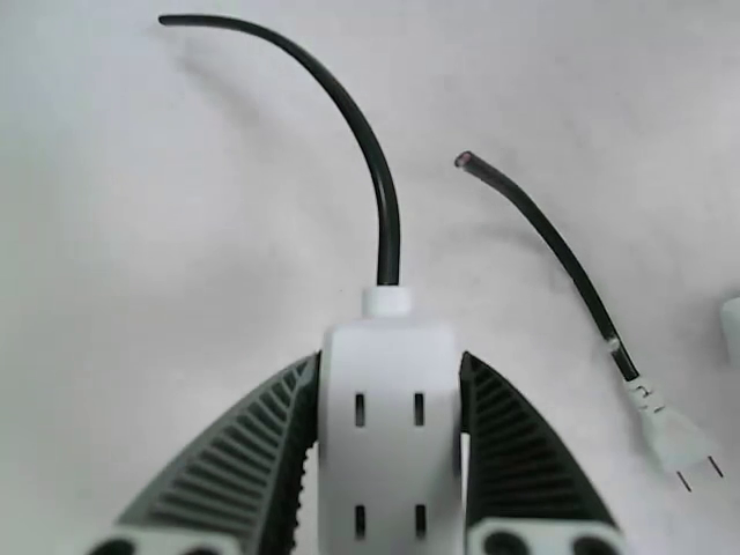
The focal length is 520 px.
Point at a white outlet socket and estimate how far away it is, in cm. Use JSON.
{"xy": [387, 464], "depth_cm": 10.6}
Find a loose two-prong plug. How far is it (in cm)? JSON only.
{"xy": [681, 442], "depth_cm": 20.4}
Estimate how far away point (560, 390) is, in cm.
20.2
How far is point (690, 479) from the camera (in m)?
0.208
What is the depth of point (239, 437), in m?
0.096
